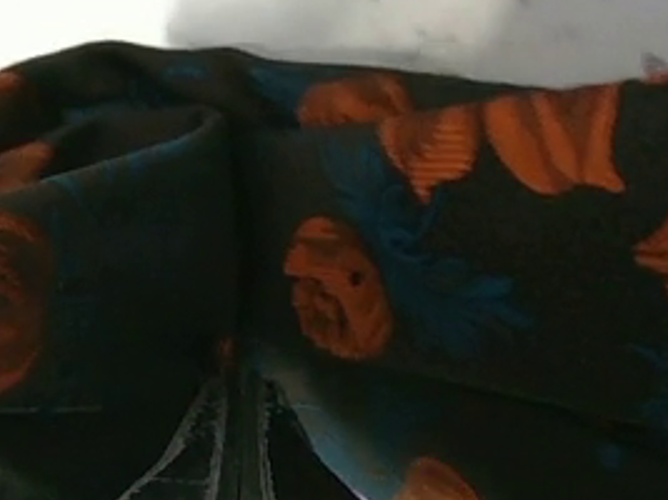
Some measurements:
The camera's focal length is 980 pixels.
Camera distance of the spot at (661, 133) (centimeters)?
Its depth is about 8.7 centimeters.
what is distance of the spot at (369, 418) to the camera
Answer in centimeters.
Looks like 12.4 centimeters.
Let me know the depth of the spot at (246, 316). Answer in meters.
It's about 0.133 meters away.
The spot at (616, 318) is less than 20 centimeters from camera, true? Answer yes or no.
Yes.
